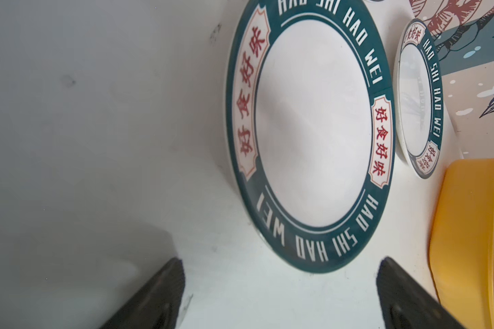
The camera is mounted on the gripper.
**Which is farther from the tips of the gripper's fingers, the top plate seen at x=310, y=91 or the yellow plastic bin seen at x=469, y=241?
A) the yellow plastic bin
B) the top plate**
A) the yellow plastic bin

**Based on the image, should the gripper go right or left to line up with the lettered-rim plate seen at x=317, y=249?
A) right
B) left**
A) right

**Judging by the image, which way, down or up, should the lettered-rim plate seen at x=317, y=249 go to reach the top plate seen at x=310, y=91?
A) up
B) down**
A) up

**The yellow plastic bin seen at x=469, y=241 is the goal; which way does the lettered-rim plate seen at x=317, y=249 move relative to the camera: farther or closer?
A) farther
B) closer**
A) farther

